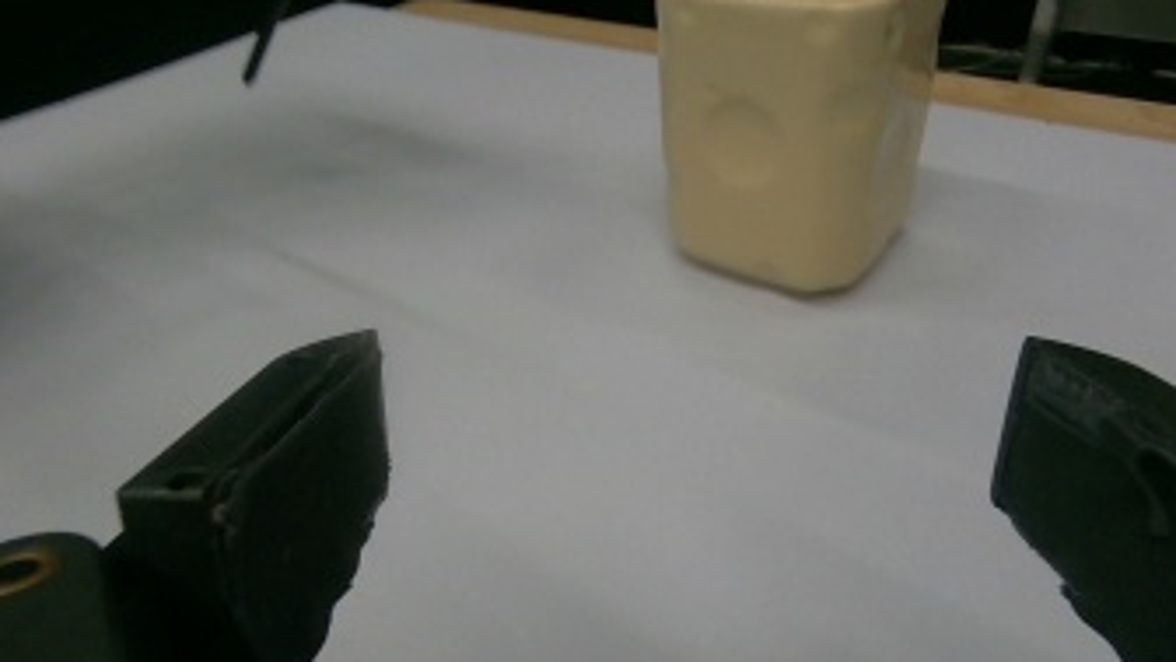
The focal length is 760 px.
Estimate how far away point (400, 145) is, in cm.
43.9
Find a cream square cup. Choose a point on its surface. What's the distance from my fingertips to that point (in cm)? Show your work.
Where the fingertips would meet: pixel (674, 383), depth ~ 11.2 cm
Cream square cup: pixel (799, 12), depth ~ 22.5 cm
Forward = object depth - fingertip depth = 22.5 - 11.2 = 11.3 cm
Right of the fingertips ~ 4.6 cm
Down from the fingertips ~ -10.3 cm
Distance = sqrt(forward**2 + right**2 + down**2) = sqrt(11.3**2 + 4.6**2 + (-10.3)**2) = 16.0 cm
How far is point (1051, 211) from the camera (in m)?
0.327
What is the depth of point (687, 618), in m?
0.197
